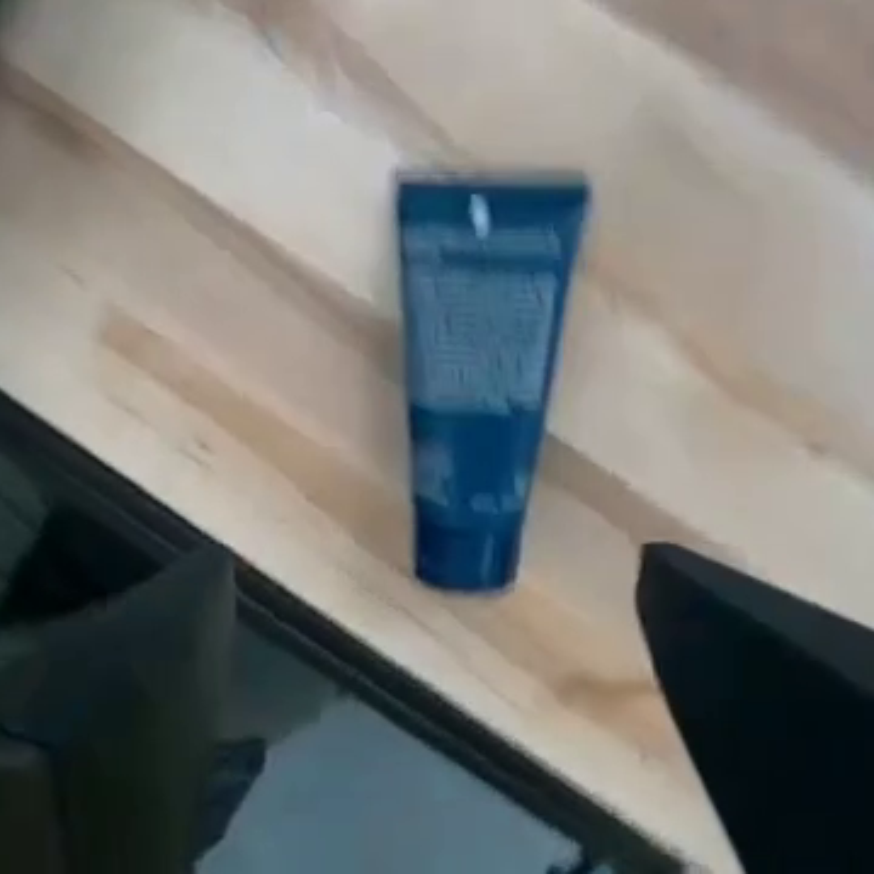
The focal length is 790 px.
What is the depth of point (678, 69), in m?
0.170
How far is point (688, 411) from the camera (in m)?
0.198
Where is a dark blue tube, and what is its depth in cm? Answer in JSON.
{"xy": [486, 341], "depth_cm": 19.1}
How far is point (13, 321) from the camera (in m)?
0.242
